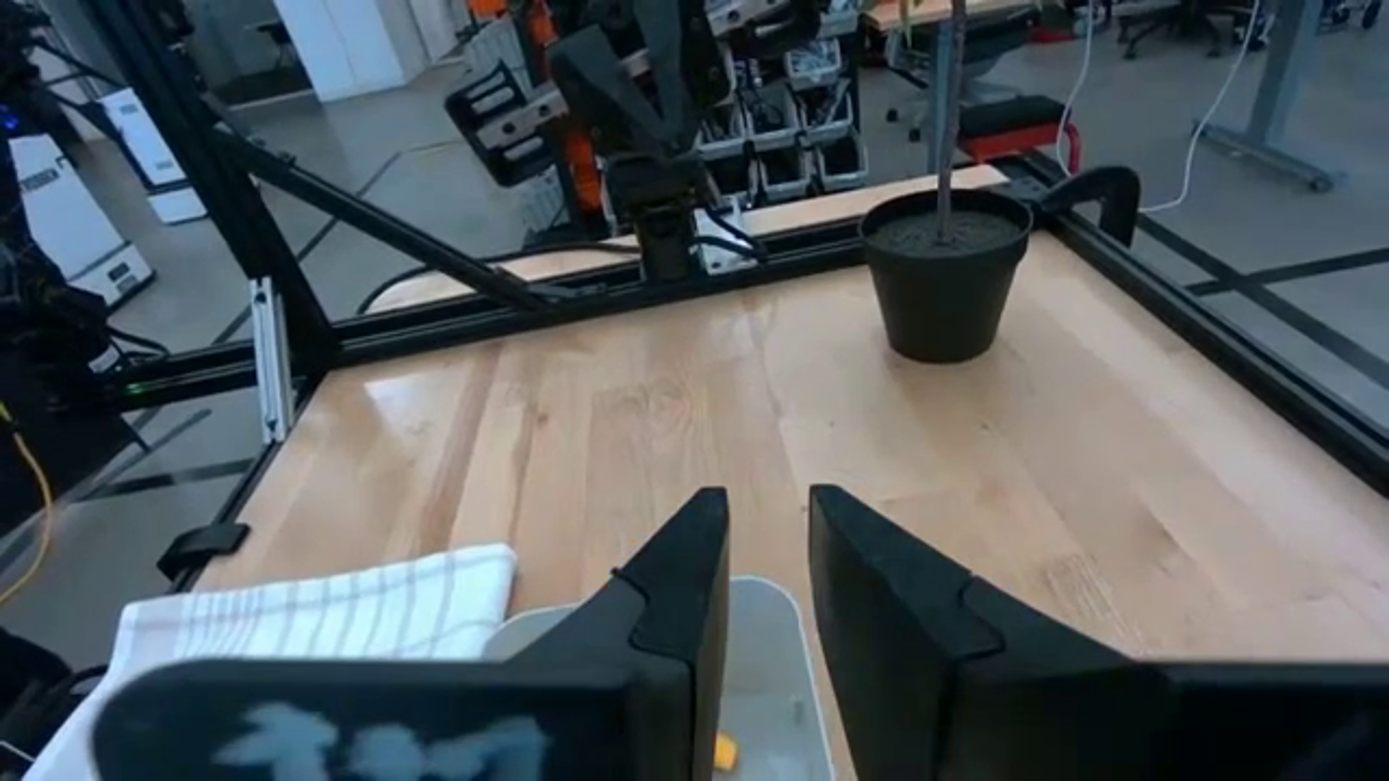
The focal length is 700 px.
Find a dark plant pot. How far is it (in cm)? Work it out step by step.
Pixel: (943, 283)
Edges: (873, 275), (1012, 275)
Apparent span = 1012 - 873 = 139 px
True span ≈ 9.4 cm
Distance from the camera = focal length × true span / apparent span = 700 × 9.4 / 139 = 47.3 cm
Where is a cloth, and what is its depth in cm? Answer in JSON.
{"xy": [417, 608], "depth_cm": 41.0}
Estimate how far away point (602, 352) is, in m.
0.642
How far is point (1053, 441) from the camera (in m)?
0.449
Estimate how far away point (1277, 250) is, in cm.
217.1
